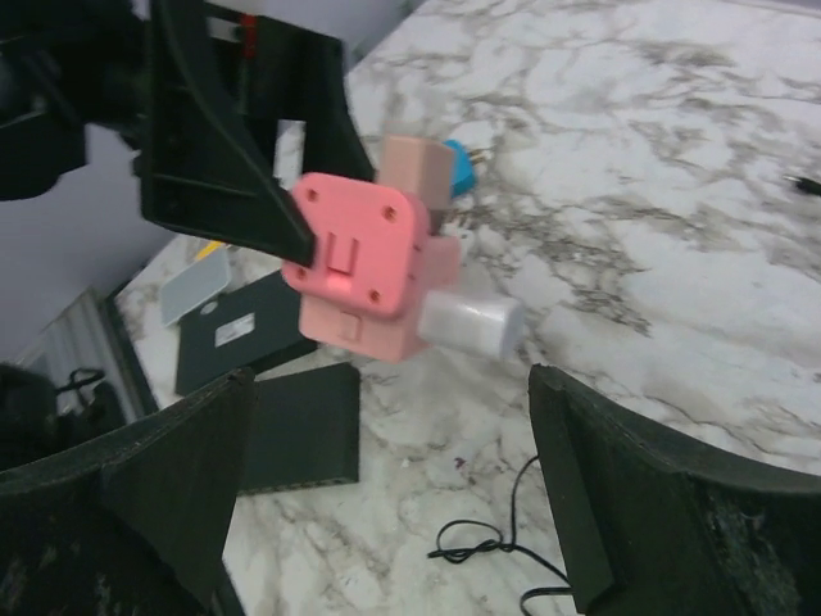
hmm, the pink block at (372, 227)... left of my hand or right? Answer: left
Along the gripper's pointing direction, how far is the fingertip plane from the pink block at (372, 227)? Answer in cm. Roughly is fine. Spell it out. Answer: eight centimetres
